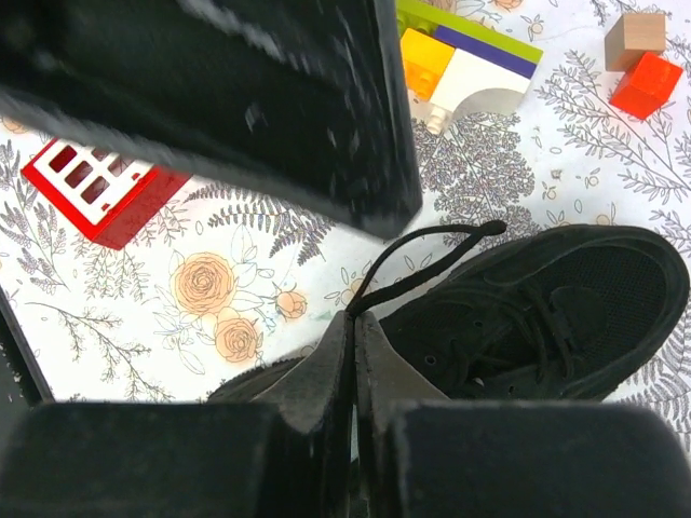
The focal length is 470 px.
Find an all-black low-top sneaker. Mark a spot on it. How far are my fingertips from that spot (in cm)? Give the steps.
Where the fingertips would meet: pixel (354, 321), depth ≈ 14.9 cm
All-black low-top sneaker: pixel (543, 302), depth ≈ 20.6 cm
Forward = object depth − fingertip depth = 20.6 − 14.9 = 5.7 cm
Right of the fingertips ≈ 8.3 cm
Down from the fingertips ≈ -0.1 cm
Straight-line distance = √(forward² + right² + down²) = √(5.7² + 8.3² + (-0.1)²) = 10.1 cm
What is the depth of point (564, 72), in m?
0.306
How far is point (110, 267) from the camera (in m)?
0.296
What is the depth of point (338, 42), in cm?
7.7
